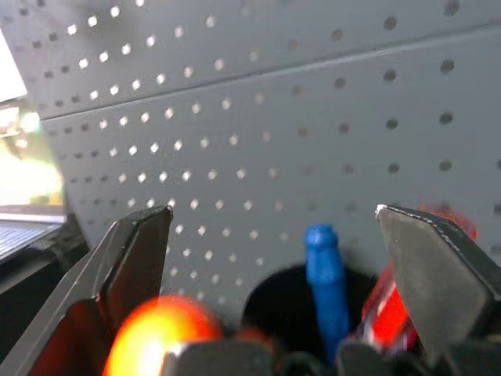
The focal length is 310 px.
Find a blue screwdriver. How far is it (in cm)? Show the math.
Location: (326, 274)
Opposite edges: (313, 296), (345, 289)
Span in the image = √((345 − 313)² + (296 − 289)²) = 33 px
Actual span ≈ 1.8 cm
Distance = focal length × actual span / span in the image = 310 × 1.8 / 33 = 16.9 cm
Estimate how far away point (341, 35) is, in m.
0.160
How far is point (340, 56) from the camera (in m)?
0.164
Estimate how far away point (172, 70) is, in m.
0.215
